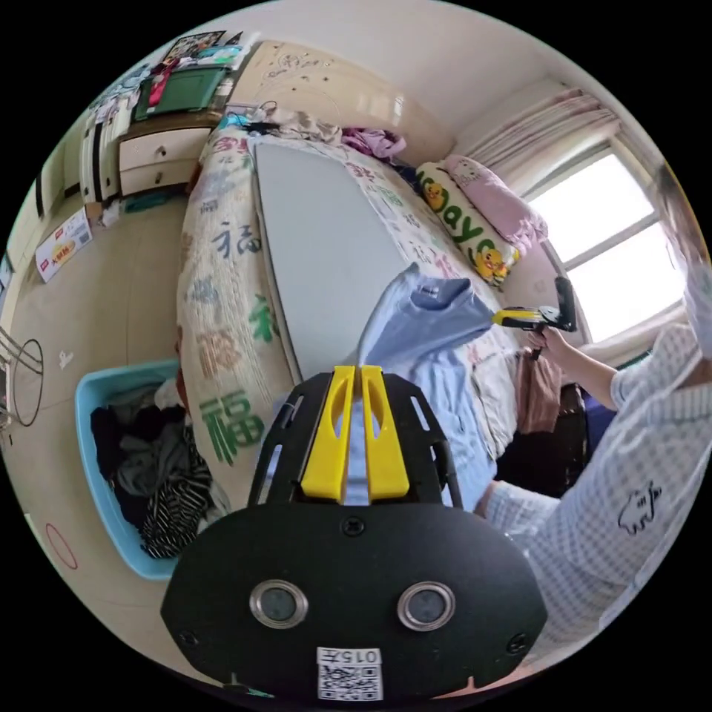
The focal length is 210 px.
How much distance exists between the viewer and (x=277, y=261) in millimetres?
394

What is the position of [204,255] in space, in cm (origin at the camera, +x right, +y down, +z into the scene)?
(-32.9, -22.8, 33.7)

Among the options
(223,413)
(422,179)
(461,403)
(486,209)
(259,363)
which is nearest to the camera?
(223,413)

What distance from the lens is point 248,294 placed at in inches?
14.26

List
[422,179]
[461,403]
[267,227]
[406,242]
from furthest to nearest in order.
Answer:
1. [422,179]
2. [406,242]
3. [461,403]
4. [267,227]

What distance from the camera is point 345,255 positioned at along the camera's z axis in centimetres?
51.5

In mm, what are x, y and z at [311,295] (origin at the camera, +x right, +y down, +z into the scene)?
(-97, -139, 413)

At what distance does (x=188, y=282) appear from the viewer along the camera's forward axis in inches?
12.53

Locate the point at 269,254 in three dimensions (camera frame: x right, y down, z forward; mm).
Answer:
(-193, -237, 395)

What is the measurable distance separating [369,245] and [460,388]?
50.6cm

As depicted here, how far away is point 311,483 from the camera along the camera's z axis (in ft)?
0.202

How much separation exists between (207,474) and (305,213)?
29.75 inches

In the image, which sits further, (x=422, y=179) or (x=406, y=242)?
(x=422, y=179)

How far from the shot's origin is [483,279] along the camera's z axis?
1.281 metres

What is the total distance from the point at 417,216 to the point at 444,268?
1.284 ft

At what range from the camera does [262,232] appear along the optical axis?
40.5 centimetres

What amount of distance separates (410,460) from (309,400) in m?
0.052

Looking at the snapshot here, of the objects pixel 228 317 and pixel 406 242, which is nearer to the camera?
pixel 228 317

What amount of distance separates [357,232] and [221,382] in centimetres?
57.3

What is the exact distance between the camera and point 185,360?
0.968 feet

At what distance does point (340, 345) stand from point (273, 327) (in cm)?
13.5

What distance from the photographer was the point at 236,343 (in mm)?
326

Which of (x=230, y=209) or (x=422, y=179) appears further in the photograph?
(x=422, y=179)
